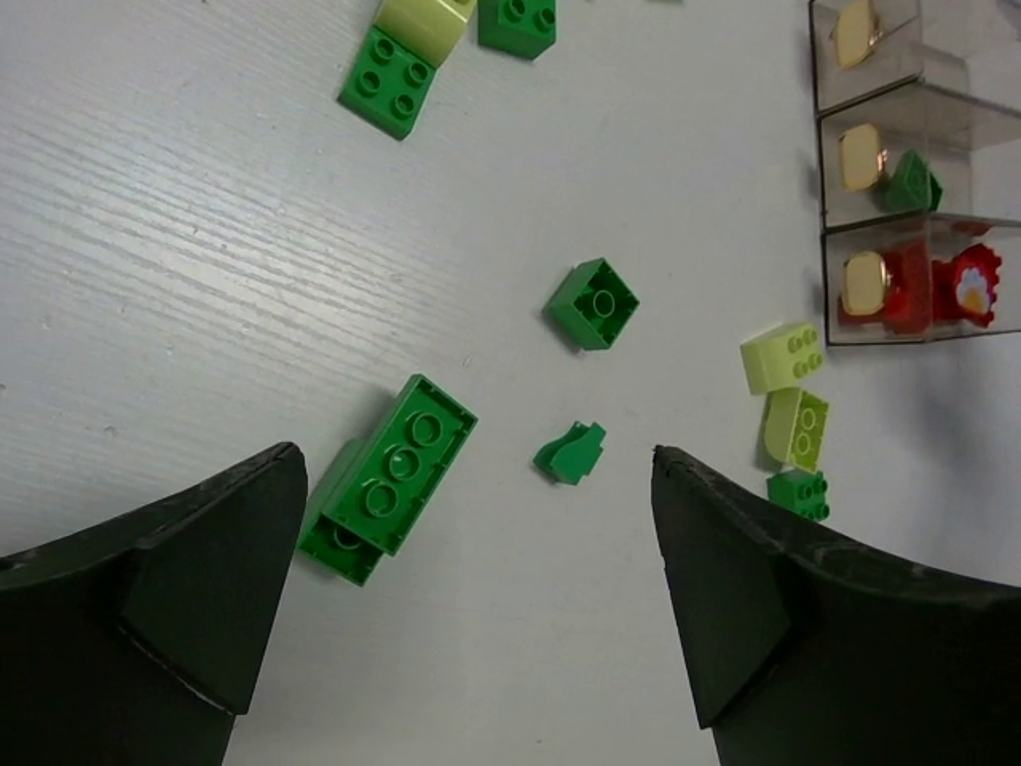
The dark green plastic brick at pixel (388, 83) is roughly 3 centimeters across.
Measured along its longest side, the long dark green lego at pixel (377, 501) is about 6 centimeters.
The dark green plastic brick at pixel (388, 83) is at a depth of 26 centimeters.
